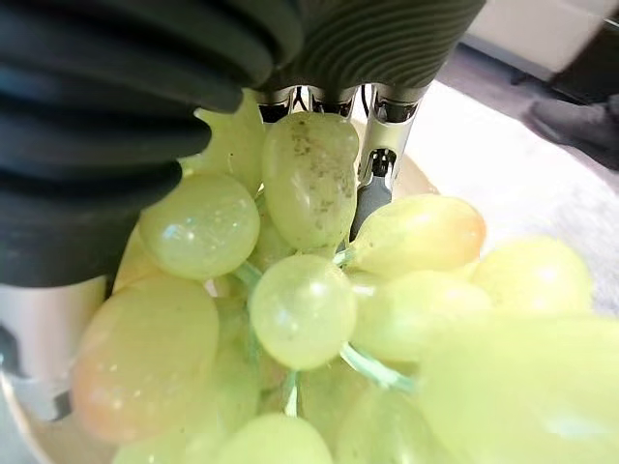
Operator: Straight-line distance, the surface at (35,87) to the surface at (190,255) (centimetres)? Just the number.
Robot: 3.8
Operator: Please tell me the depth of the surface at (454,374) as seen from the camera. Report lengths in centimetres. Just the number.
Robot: 6.0
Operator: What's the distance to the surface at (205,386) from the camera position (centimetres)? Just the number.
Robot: 6.2
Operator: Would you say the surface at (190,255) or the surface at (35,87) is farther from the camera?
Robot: surface at (190,255)
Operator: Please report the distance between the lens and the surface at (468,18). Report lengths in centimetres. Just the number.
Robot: 7.3
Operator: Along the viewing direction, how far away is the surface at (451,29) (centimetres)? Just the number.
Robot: 6.8
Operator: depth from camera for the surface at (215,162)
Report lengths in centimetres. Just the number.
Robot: 8.2
